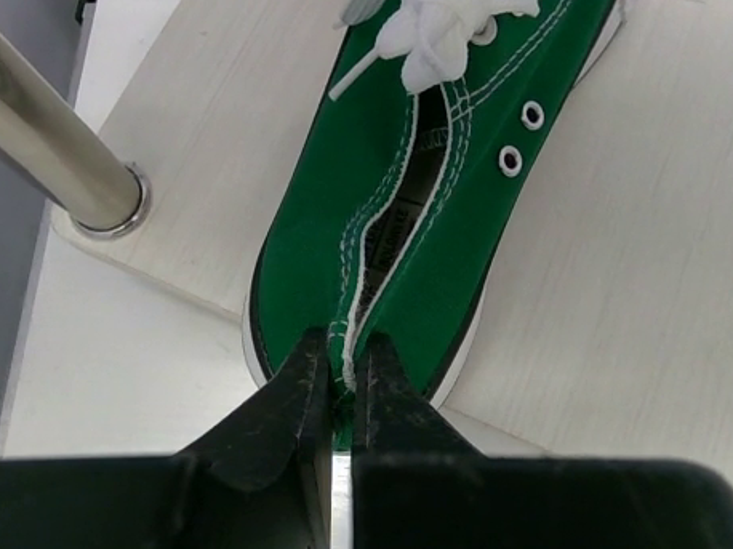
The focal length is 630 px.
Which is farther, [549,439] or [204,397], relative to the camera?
[204,397]

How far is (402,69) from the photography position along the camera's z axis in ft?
0.505

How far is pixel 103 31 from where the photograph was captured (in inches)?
12.94

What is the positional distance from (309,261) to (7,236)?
22.8 centimetres

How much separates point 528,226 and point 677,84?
0.267 feet

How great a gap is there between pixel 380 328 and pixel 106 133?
153 millimetres

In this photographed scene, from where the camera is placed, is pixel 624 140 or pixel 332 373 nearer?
pixel 332 373

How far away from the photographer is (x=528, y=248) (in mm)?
215

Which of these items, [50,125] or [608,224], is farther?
[608,224]

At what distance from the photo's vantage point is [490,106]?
0.529ft

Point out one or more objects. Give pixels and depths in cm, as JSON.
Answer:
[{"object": "metal shelf leg", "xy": [2, 88], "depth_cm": 15.3}, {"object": "sneaker", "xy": [418, 200], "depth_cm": 15.5}]

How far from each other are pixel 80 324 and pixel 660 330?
23.9 centimetres

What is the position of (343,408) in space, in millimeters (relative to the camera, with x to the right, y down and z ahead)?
(-5, 27, 125)

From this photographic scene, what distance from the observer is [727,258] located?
0.689 feet

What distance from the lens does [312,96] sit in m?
0.237

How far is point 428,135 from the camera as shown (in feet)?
0.513

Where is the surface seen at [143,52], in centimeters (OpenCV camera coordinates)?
(-11.6, -11.5, 32.4)

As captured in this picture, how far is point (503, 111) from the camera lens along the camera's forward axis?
0.163 m
